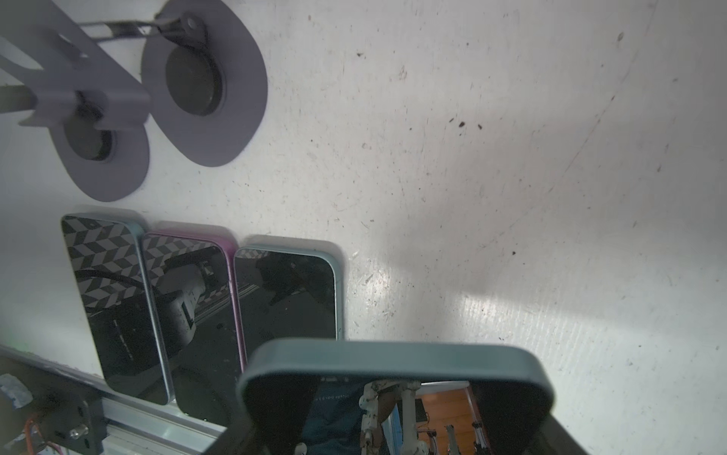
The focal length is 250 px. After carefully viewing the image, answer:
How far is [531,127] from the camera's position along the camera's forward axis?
123mm

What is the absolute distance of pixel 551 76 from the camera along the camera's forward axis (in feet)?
0.385

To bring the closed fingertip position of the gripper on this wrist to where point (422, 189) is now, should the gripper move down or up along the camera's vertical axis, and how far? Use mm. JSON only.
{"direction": "up", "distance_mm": 74}

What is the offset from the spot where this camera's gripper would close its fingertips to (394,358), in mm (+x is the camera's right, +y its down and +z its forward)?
(3, -23, -33)

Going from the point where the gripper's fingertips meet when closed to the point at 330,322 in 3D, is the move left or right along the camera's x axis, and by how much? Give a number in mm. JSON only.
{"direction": "left", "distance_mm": 31}

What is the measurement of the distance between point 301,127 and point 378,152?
0.047m

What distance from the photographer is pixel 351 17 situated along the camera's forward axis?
5.06 inches

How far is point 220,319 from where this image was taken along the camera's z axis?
176 millimetres

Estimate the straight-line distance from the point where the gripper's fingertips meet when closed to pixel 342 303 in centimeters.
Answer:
7.1

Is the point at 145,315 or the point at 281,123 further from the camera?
the point at 145,315

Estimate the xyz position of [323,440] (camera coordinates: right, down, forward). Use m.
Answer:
(-0.032, 0.107, 0.143)

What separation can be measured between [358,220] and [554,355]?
130 mm

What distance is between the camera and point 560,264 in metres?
0.132

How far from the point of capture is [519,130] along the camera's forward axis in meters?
0.124

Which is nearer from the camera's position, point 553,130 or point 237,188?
point 553,130

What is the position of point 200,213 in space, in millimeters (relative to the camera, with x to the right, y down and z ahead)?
(-120, -14, 170)

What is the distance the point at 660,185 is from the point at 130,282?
0.324 metres

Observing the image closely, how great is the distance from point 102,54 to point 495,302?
20.4 cm

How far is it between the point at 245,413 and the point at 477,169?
131 mm

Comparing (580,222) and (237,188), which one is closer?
(580,222)

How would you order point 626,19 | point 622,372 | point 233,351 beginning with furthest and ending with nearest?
point 233,351 > point 622,372 > point 626,19

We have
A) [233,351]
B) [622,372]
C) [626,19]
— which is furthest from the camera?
[233,351]

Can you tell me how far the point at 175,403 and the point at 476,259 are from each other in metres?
0.263

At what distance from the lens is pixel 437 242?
14.2 centimetres

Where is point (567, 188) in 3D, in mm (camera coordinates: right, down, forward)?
(92, -22, 125)

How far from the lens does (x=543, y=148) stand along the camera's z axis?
0.405ft

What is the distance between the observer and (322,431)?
0.476 feet
